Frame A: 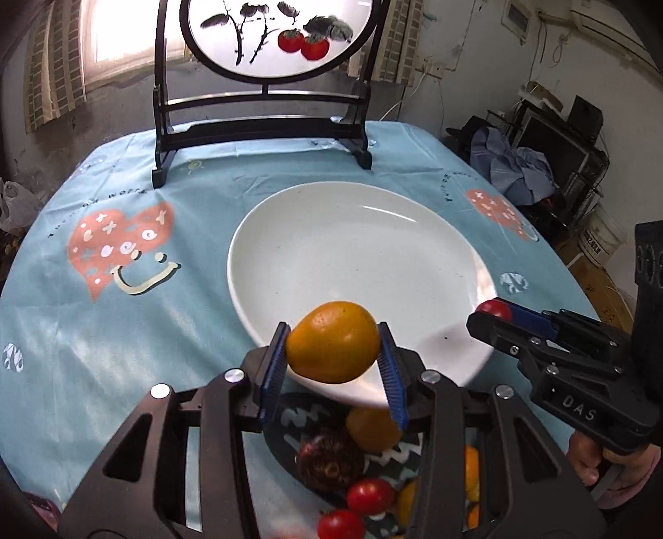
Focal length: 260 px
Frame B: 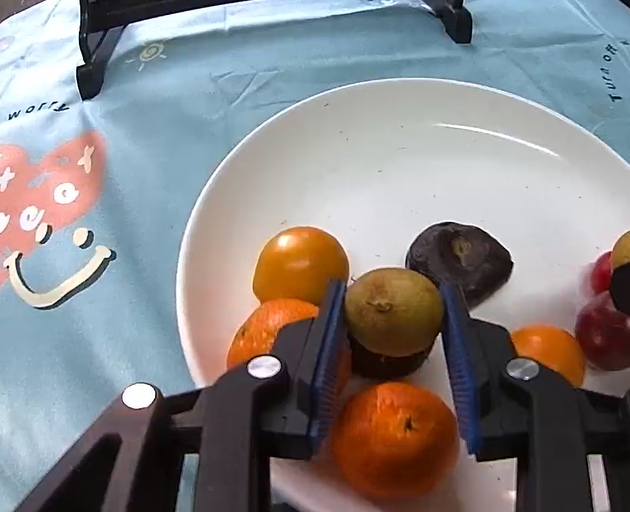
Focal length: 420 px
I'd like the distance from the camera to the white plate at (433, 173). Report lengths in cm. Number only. 23.3
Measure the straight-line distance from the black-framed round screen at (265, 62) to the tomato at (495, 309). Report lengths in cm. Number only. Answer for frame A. 42.5
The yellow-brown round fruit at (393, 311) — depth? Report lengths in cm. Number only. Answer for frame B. 10.6
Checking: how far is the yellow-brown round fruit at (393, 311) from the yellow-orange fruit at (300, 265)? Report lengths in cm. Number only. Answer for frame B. 6.7
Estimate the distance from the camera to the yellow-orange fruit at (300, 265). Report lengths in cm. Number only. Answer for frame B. 16.7
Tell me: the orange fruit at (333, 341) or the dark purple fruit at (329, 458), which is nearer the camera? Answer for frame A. orange fruit
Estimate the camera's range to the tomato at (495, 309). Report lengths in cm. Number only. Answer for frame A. 14.2
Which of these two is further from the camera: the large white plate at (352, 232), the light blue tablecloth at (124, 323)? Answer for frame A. large white plate
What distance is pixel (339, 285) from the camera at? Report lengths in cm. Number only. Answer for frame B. 12.0
